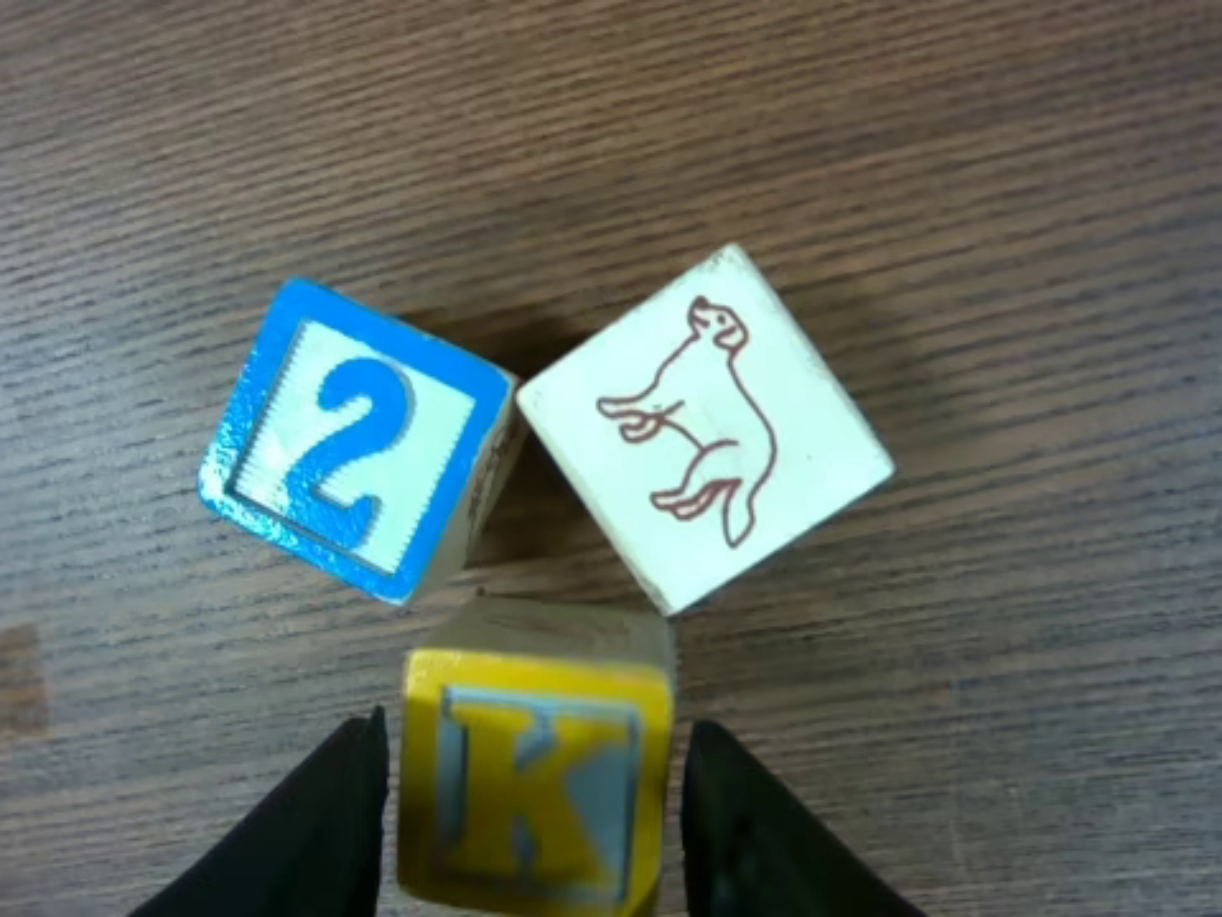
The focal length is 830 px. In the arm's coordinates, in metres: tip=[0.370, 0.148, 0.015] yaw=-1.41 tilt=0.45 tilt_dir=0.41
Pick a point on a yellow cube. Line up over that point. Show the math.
Yellow cube: pixel (538, 678)
Where the gripper would land: (532, 759)
Gap right in the picture ≈ 0.002 m
Gap up in the picture ≈ 0.011 m
Picture right, in the arm's axes = (cos(yaw), sin(yaw)) = (cos(-1.41), sin(-1.41)) = (0.160, -0.987)
Picture up, in the arm's axes = (-sin(yaw), cos(yaw)) = (0.987, 0.160)
Move = gap right * picture right + gap up * picture up = 0.002 * (0.160, -0.987) + 0.011 * (0.987, 0.160) = (0.011, 0.000) m
Goal = tip + move = (0.370, 0.148) + (0.011, 0.000) = (0.381, 0.148) m
Distance to move = sqrt(0.011^2 + 0.000^2) = 0.011 m
Lined up to begin with (within 0.02 m)? 0.011 < 0.02, so yes
